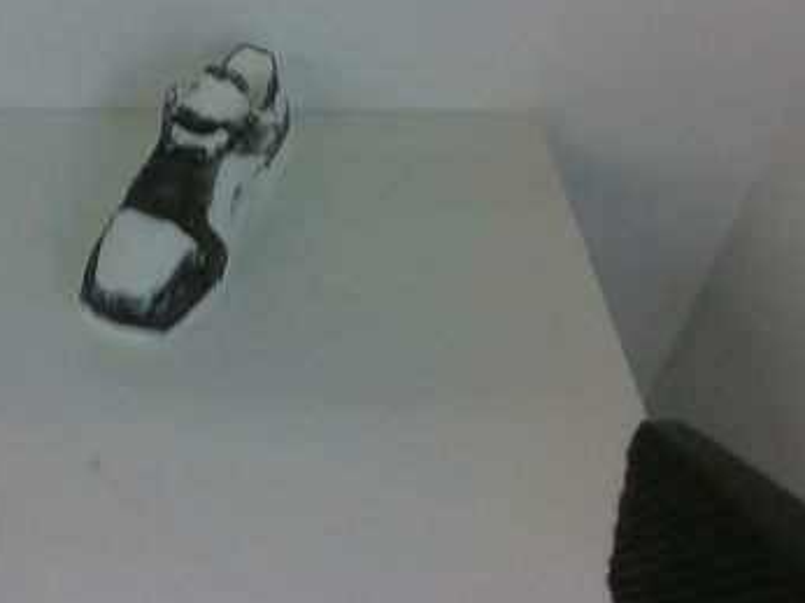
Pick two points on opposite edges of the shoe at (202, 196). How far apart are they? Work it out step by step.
Real span ≈ 5.0 cm
Edges: (142, 168), (240, 215)
Apparent span = √((240 - 142)² + (215 - 168)²) = 109 px
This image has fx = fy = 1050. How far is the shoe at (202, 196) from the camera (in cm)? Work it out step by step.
Distance from the camera = focal length · real span / apparent span = 1050 · 5.0 / 109 = 48.2 cm
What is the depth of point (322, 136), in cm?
58.2
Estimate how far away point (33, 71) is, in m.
0.568
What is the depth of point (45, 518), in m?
0.411
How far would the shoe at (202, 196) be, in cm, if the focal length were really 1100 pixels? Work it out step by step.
Distance from the camera = focal length · real span / apparent span = 1100 · 5.0 / 109 = 50.5 cm
